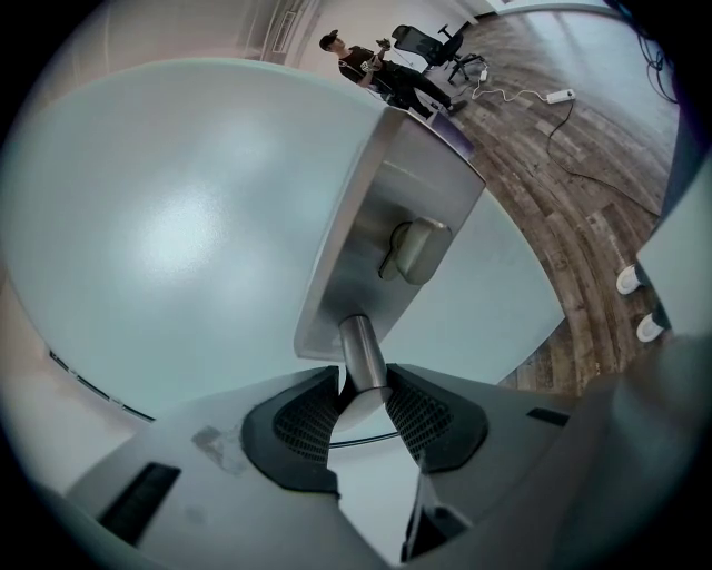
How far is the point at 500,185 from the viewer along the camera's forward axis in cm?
86.9

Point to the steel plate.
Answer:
(373, 212)

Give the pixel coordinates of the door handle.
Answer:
(362, 347)

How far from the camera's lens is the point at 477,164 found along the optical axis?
1.043m

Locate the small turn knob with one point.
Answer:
(414, 247)
